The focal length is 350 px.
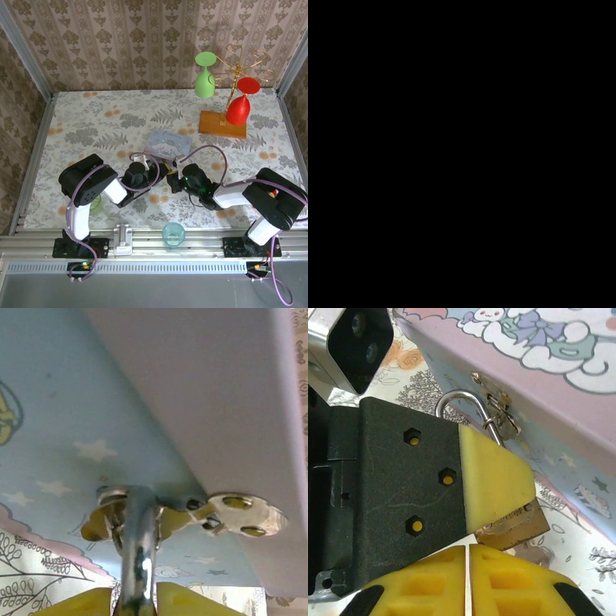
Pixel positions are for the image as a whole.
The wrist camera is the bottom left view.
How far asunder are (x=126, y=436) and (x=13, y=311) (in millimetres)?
24

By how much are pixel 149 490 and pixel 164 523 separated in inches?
0.44

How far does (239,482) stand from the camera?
62mm

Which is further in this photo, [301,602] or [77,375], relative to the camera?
[301,602]

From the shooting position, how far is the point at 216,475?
0.200ft

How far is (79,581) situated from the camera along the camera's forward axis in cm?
12.2

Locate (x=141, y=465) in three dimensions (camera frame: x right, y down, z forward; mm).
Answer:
(-2, 1, 62)

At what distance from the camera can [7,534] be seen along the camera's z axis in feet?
0.308

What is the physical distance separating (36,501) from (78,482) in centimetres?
1.5

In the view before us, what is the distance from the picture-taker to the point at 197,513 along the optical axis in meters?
0.071

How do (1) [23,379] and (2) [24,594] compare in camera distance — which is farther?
(2) [24,594]

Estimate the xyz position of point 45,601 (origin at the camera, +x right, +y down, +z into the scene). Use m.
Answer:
(-0.033, 0.043, 0.104)

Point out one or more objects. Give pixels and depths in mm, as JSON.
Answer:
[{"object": "padlock", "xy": [138, 537], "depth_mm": 68}]

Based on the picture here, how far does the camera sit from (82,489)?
71 mm

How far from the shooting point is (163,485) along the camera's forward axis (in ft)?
0.224

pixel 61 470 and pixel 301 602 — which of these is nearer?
pixel 61 470

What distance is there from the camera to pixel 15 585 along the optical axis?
9.4 centimetres

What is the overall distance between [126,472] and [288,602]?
2.105ft
